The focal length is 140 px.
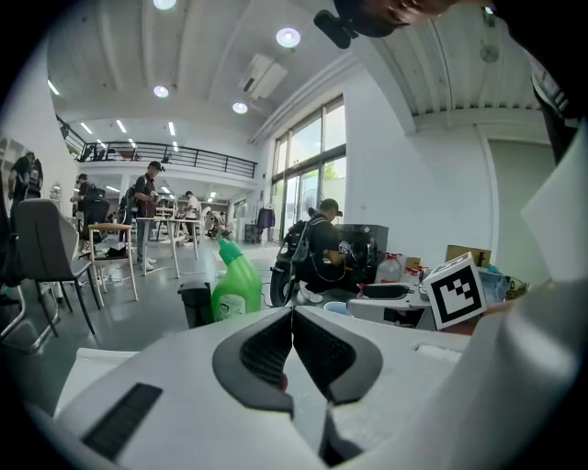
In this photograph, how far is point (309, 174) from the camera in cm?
366.5

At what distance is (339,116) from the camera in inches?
107.95

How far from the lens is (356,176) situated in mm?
2254

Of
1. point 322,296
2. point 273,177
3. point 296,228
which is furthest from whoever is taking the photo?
point 273,177

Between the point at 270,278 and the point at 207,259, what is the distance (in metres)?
1.498

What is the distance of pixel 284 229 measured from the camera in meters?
4.587

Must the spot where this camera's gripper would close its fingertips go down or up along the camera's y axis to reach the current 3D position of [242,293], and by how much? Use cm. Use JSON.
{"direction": "down", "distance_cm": 2.7}

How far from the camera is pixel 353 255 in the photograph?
165.3 centimetres

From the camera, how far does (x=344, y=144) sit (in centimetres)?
259.7

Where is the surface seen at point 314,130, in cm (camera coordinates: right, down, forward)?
(61.6, -305.8, 342.9)

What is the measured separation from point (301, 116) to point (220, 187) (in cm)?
423.7

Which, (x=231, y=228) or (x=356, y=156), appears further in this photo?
(x=231, y=228)

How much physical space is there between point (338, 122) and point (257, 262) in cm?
382.2

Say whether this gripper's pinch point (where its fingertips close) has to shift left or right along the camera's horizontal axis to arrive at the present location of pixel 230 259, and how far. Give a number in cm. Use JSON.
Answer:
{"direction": "left", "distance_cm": 9.7}

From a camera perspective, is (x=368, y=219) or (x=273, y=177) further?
(x=273, y=177)

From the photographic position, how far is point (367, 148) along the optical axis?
2048 mm

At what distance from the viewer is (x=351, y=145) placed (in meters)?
2.277

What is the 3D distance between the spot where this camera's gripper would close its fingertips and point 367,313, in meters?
0.121

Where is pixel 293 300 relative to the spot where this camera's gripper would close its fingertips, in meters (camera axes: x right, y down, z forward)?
(-0.007, 0.648, 1.306)

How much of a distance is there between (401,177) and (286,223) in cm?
342.4

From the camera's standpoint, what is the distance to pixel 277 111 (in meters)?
3.675

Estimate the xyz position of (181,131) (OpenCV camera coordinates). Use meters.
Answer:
(-4.271, -3.992, 3.655)

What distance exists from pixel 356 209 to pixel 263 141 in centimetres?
522.1

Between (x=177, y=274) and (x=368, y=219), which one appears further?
(x=368, y=219)

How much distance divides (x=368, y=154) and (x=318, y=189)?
151.2 cm

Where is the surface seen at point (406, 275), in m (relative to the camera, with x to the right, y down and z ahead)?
(1.143, 0.405, 1.144)

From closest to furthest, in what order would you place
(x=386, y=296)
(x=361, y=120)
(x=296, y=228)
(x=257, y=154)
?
1. (x=386, y=296)
2. (x=296, y=228)
3. (x=361, y=120)
4. (x=257, y=154)
